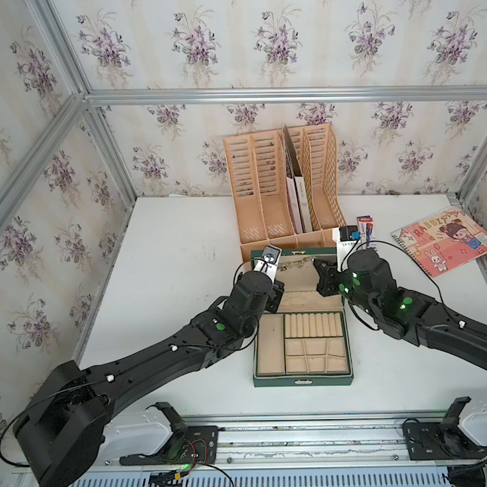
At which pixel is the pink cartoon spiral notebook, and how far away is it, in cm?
(444, 242), 110.3 cm
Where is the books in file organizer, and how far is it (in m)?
(299, 185), 0.868 m
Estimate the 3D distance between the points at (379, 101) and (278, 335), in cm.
72.3
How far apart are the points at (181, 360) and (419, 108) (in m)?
0.941
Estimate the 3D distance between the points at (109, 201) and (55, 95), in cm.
36.2
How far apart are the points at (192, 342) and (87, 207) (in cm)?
68.4
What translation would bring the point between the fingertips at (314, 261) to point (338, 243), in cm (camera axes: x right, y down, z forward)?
4.0, -4.6, -9.0
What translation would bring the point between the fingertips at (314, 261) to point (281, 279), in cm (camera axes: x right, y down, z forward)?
-7.6, 5.0, 7.3
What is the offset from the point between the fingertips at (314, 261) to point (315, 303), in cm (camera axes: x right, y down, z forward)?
1.2, 11.9, 11.3
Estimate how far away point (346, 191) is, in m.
1.259
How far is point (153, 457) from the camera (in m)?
0.622
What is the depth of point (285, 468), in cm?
72.6
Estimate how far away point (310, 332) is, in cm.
86.0
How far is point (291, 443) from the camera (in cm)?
76.2
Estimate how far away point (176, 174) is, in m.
1.204
